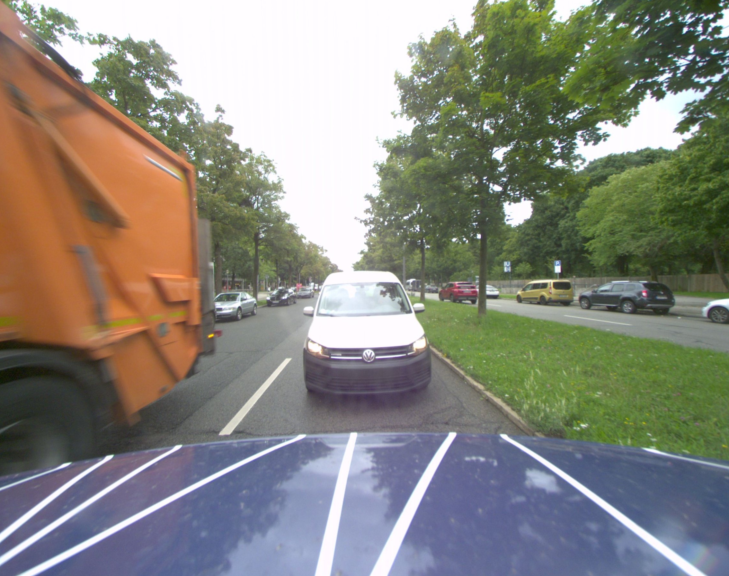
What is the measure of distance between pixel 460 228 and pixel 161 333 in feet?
30.3

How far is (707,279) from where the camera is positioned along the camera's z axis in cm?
2958

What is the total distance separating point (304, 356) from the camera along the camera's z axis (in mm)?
3862

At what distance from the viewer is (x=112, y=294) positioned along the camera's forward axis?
96.2 inches

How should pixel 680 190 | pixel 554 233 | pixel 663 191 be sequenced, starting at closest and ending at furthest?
pixel 680 190 → pixel 663 191 → pixel 554 233

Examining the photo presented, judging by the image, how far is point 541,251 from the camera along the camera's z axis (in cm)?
5573

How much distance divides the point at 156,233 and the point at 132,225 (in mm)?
359

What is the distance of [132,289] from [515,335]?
26.7 ft

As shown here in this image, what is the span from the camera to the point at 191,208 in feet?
12.3

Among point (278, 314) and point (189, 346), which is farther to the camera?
point (278, 314)

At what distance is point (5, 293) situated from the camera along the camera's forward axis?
5.30 ft

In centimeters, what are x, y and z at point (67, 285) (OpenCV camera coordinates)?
(-201, -2, 190)

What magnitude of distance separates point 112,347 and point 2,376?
0.73 metres

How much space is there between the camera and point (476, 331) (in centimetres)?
849

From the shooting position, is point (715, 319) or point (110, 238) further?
point (715, 319)

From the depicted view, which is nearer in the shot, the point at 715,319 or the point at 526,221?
the point at 715,319

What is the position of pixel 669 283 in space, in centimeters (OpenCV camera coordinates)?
(3285, -52, 3285)

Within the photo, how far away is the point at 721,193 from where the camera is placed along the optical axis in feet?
48.3

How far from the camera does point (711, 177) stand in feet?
49.8

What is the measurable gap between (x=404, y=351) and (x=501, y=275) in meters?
64.8

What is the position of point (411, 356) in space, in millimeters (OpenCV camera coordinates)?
(574, 859, 3707)

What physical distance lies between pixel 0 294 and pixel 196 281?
210 centimetres

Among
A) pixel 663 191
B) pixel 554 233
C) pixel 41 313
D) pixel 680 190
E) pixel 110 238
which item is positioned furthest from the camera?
pixel 554 233
